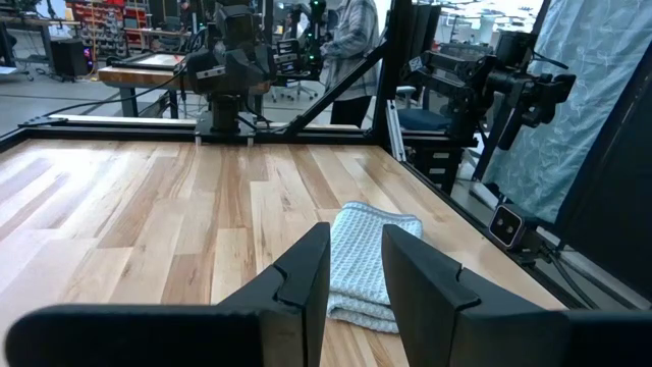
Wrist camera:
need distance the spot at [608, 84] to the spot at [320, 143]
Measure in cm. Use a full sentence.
Measured in 3D, the distance from the spot at [608, 84] to the spot at [320, 143] is 201.9 cm.
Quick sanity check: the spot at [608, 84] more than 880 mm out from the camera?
Yes
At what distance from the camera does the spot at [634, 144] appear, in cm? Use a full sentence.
The spot at [634, 144] appears at a camera distance of 177.2 cm.
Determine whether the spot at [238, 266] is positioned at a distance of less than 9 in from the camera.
No
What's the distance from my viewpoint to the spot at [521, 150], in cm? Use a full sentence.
From the viewpoint of this photo, the spot at [521, 150] is 247.9 cm away.
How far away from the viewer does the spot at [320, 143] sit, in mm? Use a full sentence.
The spot at [320, 143] appears at a camera distance of 783 mm.
